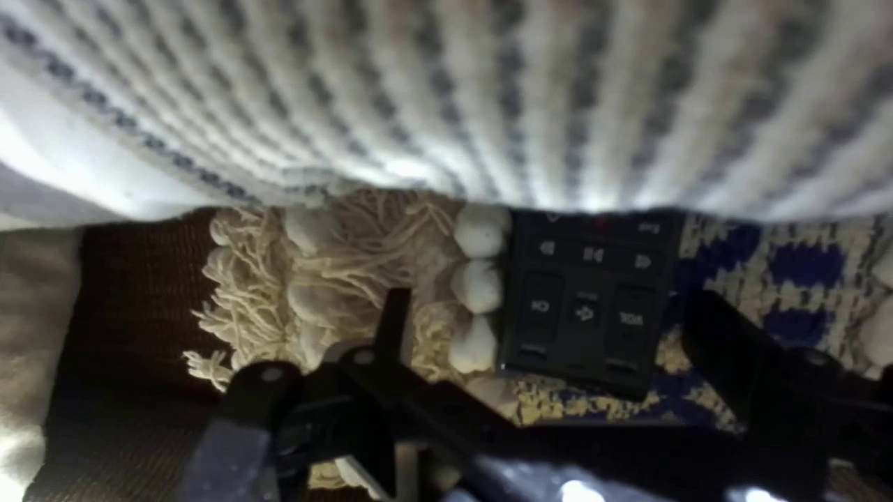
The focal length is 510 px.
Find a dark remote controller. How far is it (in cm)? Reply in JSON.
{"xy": [590, 262], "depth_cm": 15.3}
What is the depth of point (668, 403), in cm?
18.0
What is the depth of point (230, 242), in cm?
18.3
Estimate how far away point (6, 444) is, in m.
0.190
